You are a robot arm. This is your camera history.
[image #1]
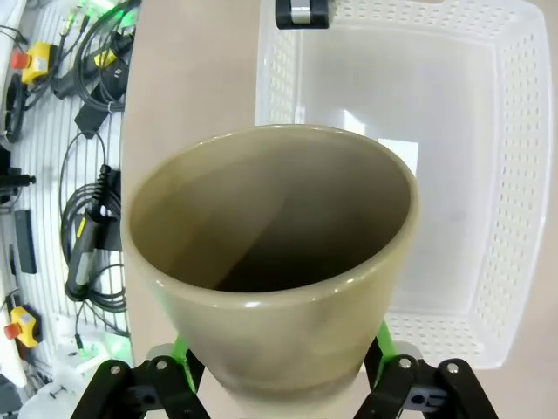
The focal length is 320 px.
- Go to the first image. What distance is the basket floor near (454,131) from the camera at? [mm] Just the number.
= 250
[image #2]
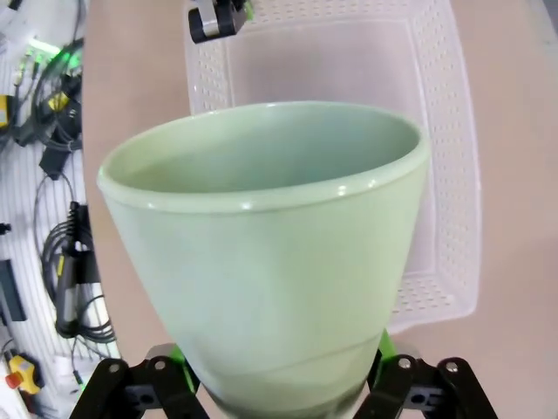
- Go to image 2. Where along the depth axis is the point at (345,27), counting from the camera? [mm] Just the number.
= 281
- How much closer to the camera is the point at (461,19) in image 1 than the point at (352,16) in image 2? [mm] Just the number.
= 89
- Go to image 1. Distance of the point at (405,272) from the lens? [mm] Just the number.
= 274
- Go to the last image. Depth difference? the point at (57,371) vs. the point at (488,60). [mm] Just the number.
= 275
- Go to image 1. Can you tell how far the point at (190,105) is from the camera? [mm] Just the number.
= 300
